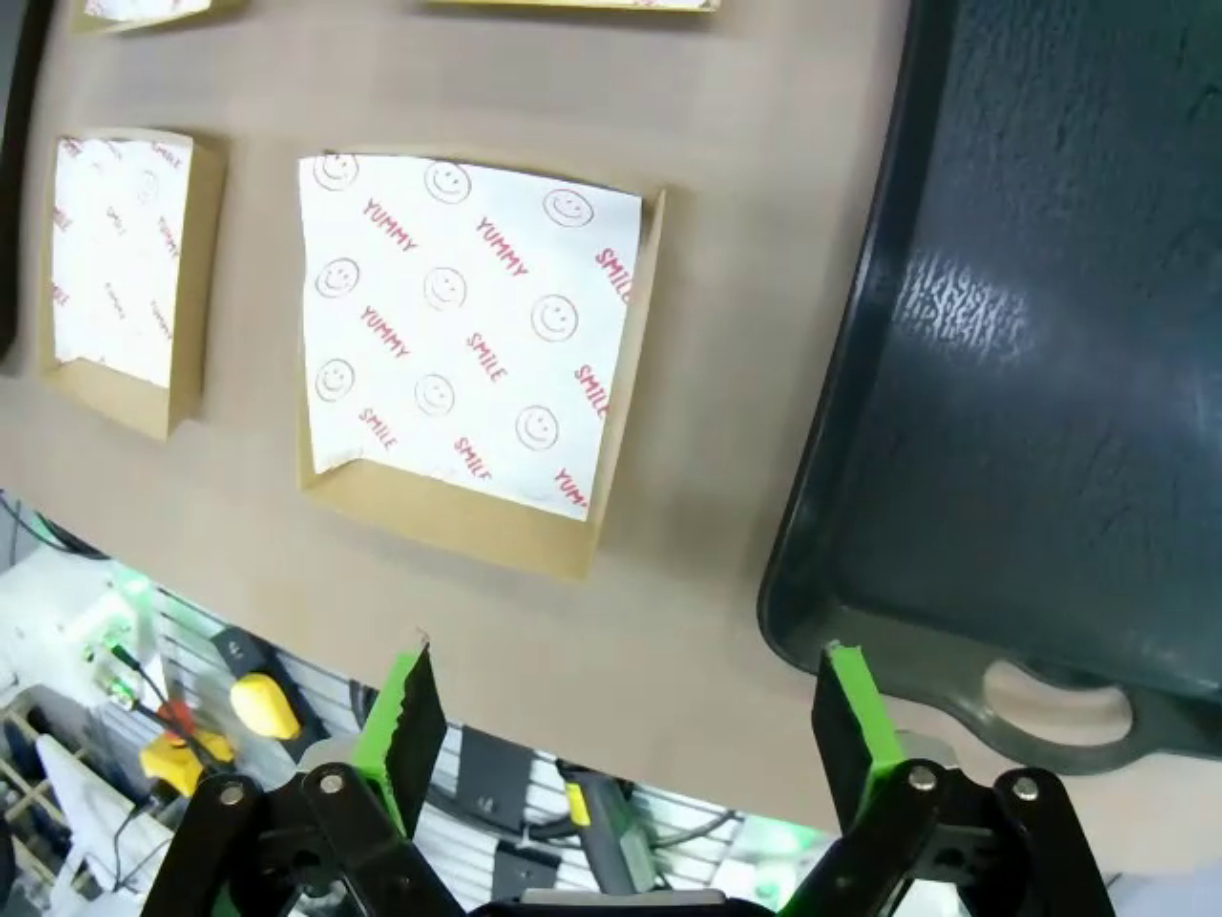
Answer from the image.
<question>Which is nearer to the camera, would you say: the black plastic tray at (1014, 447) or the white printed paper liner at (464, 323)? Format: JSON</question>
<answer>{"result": "black plastic tray"}</answer>
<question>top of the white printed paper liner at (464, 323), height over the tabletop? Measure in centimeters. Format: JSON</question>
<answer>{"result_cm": 3.5}</answer>
